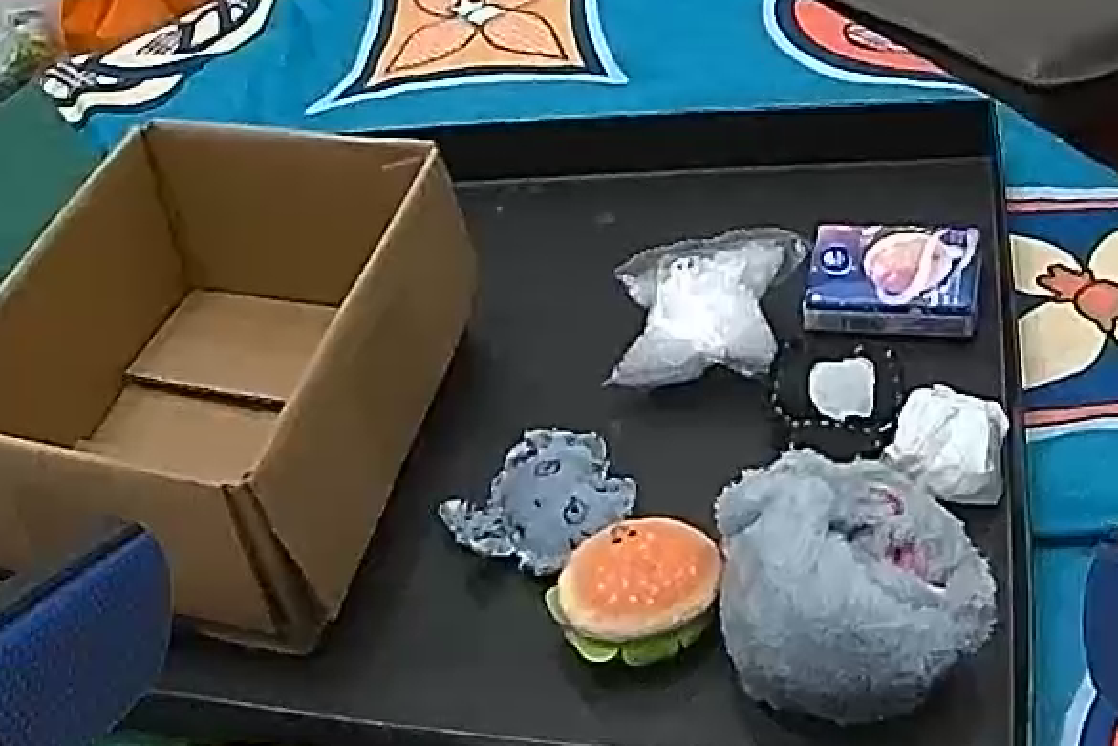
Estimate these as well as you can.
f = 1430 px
Q: To lose sight of the brown cardboard box at [215, 360] as quickly as possible by panning, which way should the camera go, right or left?
A: right
Q: Cropping slivers off the image's upper edge, which object is lost sooner, the grey-blue plush toy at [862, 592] or the blue tissue pack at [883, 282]?
A: the blue tissue pack
Q: Is the grey-blue plush toy's pixel x-coordinate less than half the image width?
A: no
Q: If air were blown at the grey-blue plush toy from the photo's middle outward, which way would the grey-blue plush toy be pushed, left or right?
A: right
Q: Starting a slow upward pan at the bottom of the picture, which would a viewer see before the other: the blue tissue pack or the grey-blue plush toy?
A: the grey-blue plush toy
